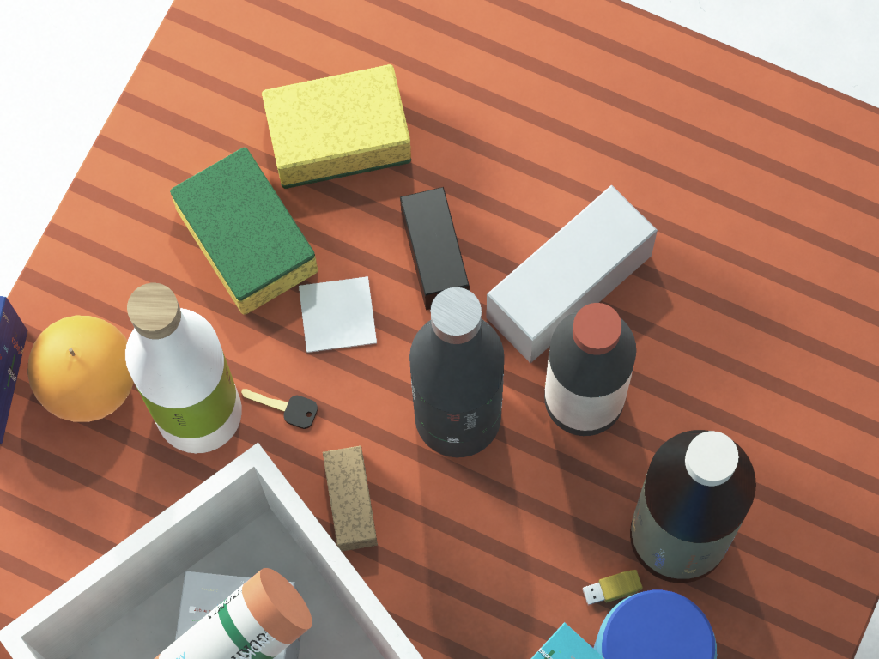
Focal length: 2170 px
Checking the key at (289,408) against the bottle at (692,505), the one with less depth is the bottle.
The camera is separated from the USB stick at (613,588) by 1.46 m.
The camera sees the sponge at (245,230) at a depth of 1.51 m.
